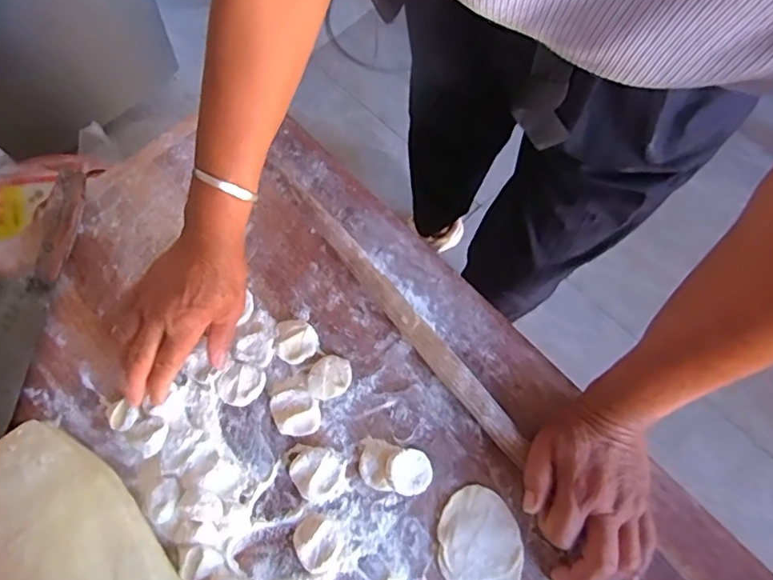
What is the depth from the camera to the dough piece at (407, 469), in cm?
45.8
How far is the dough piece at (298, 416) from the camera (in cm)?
48.0
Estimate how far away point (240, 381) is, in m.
0.485
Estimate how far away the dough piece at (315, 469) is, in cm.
46.0
